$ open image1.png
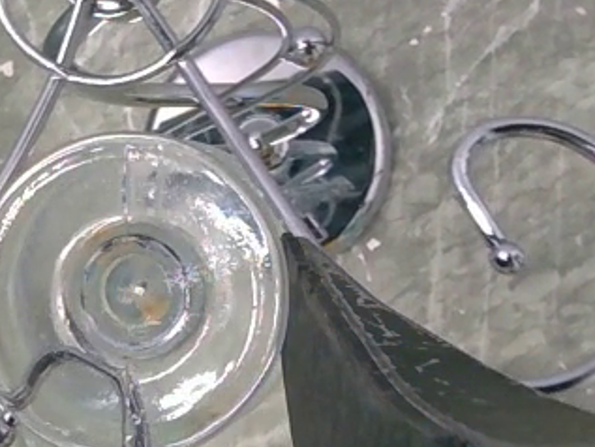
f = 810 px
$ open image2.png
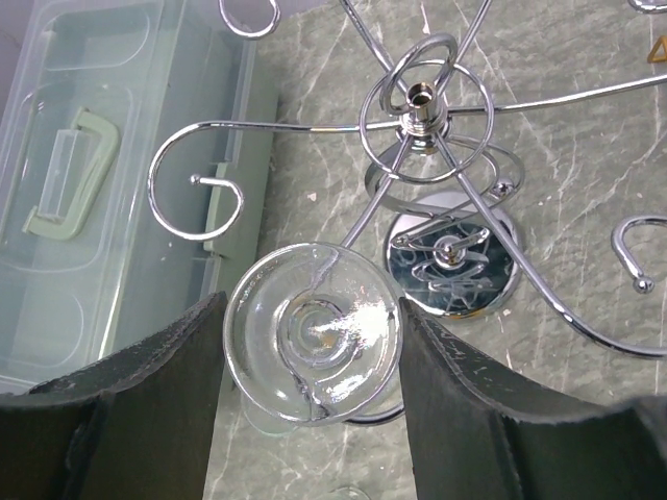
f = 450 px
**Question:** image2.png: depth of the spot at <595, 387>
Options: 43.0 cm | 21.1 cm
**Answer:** 43.0 cm

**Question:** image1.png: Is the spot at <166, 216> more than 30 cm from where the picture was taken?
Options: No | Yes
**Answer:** No

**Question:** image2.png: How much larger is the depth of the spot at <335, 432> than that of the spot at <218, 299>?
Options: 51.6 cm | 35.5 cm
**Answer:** 35.5 cm

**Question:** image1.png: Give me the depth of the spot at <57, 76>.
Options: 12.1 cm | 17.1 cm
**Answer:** 17.1 cm

